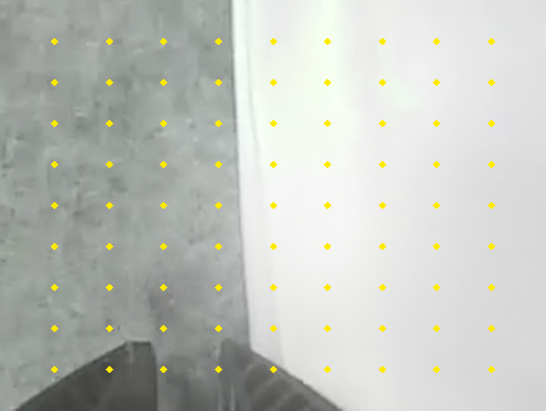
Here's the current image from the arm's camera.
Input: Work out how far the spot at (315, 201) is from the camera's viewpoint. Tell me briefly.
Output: 13 centimeters from the camera.
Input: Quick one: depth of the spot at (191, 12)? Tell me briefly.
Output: The camera is 13 centimeters from the spot at (191, 12).
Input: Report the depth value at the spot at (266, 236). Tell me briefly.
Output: The camera is 14 centimeters from the spot at (266, 236).
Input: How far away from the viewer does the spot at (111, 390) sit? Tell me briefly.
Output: It's roughly 11 centimeters from the lens.
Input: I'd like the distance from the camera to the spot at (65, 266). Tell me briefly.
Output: I'd say 13 centimeters.
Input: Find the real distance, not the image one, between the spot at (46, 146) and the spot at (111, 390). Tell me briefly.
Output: Somewhere around 4 centimeters.
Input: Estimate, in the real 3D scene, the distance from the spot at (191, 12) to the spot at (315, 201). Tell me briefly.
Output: My estimate is 3 centimeters.
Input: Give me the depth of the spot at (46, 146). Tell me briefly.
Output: It's about 13 centimeters away.
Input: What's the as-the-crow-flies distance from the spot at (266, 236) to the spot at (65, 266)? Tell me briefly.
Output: Approximately 3 centimeters.
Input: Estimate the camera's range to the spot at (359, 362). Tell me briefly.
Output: The camera is 14 centimeters from the spot at (359, 362).
